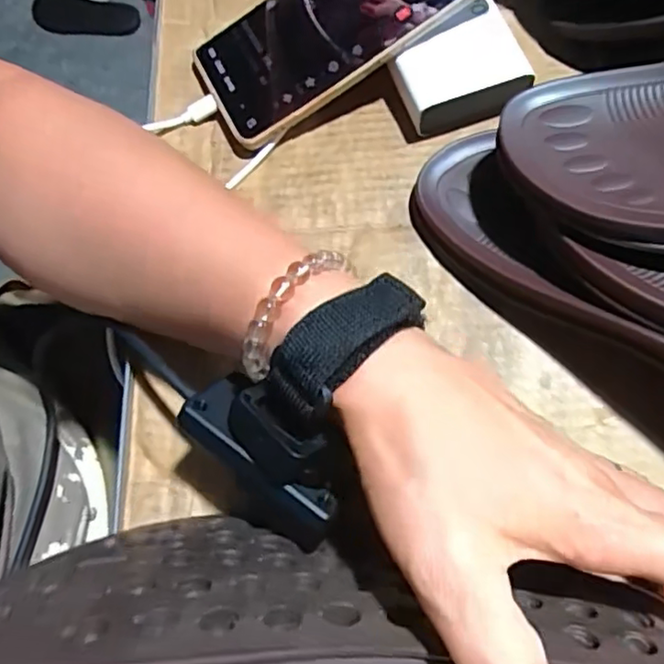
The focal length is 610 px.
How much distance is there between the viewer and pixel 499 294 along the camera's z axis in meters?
0.287

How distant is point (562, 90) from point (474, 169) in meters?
0.058

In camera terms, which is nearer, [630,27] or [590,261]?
[590,261]

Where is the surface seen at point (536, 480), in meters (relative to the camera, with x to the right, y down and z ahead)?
(0.063, 0.045, 0.189)

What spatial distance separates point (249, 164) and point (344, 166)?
0.054 m

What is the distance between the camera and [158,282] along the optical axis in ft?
0.786

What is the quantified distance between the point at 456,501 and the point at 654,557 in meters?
0.066

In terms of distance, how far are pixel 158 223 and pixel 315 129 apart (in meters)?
0.135

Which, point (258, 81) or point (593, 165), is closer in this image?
point (593, 165)

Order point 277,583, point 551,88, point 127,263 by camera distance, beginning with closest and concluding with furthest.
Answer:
1. point 277,583
2. point 127,263
3. point 551,88

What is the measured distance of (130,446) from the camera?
0.964ft

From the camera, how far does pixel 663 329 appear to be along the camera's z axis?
230 millimetres

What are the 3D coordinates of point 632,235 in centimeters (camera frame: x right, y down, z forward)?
(12.0, -3.8, 23.1)

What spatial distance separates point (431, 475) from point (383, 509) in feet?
0.057

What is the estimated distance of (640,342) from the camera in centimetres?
24.2

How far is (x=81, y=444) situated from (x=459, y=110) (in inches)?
12.34

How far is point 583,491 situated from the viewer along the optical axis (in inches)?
7.53

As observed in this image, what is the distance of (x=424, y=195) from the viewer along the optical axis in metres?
0.297

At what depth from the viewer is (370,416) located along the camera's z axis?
19.8cm

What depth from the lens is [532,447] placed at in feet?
0.643

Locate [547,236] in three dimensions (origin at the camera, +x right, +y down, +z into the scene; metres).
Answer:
(0.094, -0.042, 0.255)

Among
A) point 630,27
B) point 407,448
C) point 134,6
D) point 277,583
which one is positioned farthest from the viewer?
point 134,6

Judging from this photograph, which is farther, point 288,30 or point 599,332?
point 288,30
